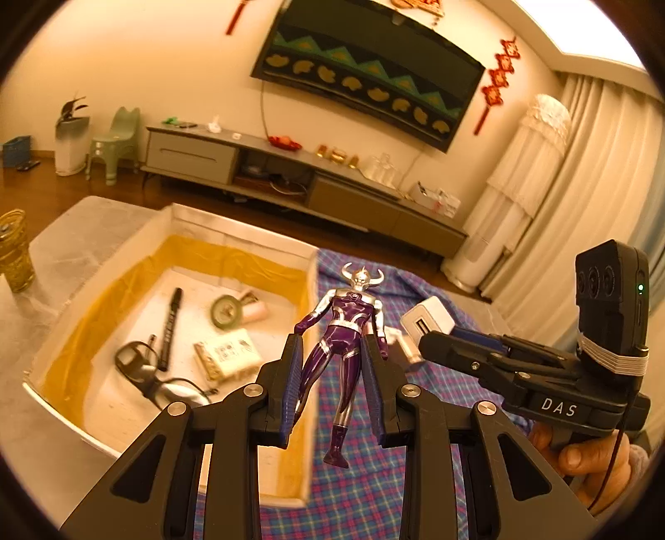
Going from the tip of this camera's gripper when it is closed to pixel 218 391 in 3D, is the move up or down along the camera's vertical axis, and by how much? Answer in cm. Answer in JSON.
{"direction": "down", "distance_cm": 9.8}

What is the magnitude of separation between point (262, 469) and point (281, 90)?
1795 millimetres

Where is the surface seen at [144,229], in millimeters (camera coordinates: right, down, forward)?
(-218, -55, 242)

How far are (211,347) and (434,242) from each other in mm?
1697

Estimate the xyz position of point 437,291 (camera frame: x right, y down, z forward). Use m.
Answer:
(0.250, 0.038, 0.556)

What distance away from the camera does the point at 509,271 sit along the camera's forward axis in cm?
168.9

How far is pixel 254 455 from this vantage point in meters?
0.058

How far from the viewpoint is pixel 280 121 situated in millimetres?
1451

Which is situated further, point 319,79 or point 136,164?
point 136,164

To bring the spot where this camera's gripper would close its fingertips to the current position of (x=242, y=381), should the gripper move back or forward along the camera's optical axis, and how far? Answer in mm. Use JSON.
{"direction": "forward", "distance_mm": 146}

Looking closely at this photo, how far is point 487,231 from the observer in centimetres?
161.6

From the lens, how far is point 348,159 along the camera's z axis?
165.5 cm

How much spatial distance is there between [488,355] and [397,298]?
0.428 metres

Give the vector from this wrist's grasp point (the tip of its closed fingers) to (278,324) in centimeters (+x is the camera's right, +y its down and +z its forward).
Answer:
(-7.5, 3.7, 24.0)

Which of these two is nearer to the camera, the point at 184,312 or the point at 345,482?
the point at 345,482

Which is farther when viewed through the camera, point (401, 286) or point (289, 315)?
point (401, 286)

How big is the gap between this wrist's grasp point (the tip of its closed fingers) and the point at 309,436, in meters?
0.079

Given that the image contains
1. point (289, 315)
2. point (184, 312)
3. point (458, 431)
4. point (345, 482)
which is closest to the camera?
point (458, 431)

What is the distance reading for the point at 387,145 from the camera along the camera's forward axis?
63.29 inches

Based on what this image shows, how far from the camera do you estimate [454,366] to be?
132mm

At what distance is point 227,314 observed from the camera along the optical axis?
1.063 feet

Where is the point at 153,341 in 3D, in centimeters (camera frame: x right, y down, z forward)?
(-22.1, 8.3, 25.9)

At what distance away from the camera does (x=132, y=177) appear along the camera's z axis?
1380 millimetres

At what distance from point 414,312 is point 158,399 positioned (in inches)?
10.59

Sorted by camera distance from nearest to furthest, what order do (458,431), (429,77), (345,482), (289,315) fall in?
(458,431)
(345,482)
(289,315)
(429,77)

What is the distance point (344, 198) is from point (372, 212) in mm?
196

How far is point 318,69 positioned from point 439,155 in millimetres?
1069
